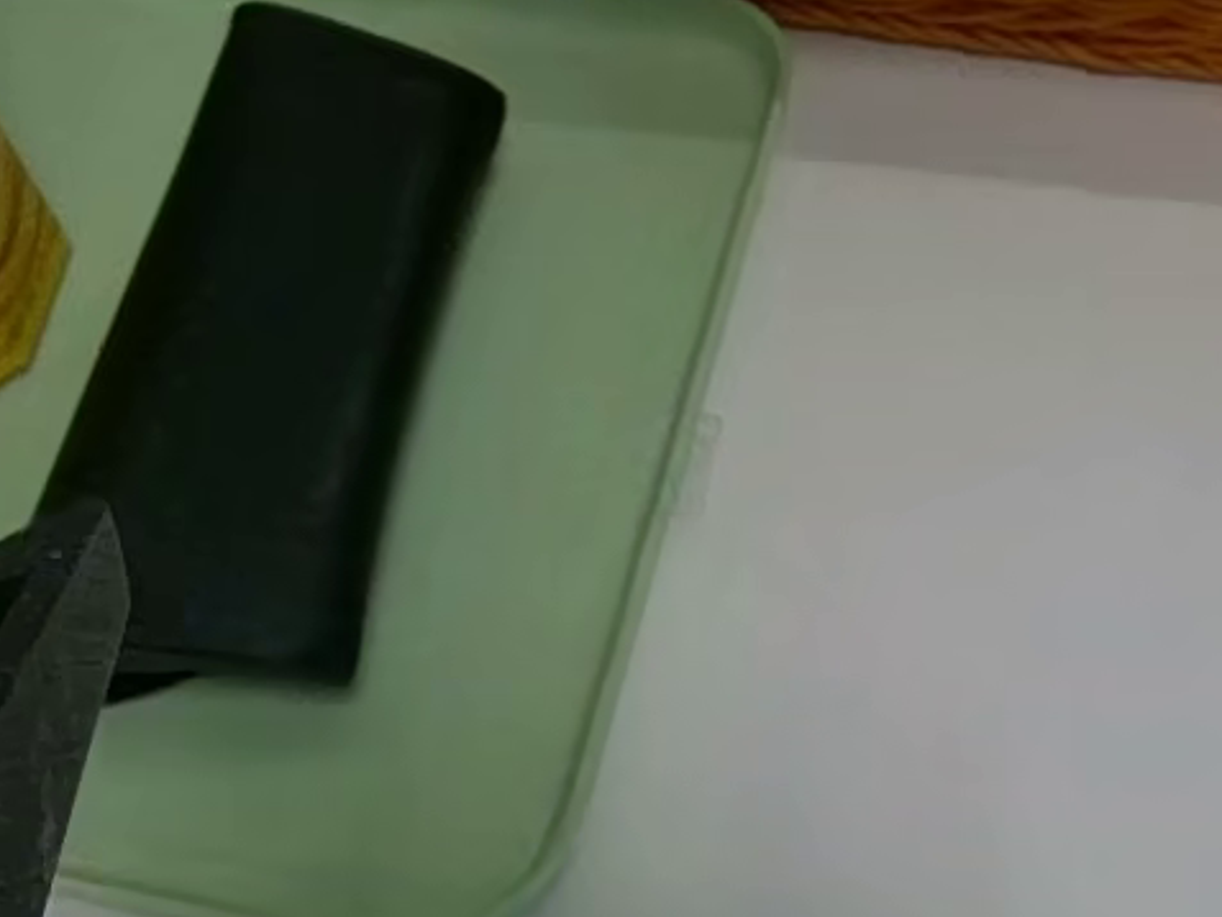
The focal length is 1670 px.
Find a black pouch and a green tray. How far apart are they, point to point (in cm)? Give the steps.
Black pouch: at (257, 370), depth ≈ 34.4 cm
Green tray: at (339, 826), depth ≈ 33.0 cm
Difference in the image plane ≈ 9.5 cm
Depth difference = 34.4 - 33.0 = 1.4 cm
Straight-line distance = √(difference in the image plane² + depth difference²) = √(9.5² + 1.4²) = 9.6 cm
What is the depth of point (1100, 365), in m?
0.370
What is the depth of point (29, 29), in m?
0.464
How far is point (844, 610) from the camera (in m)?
0.345
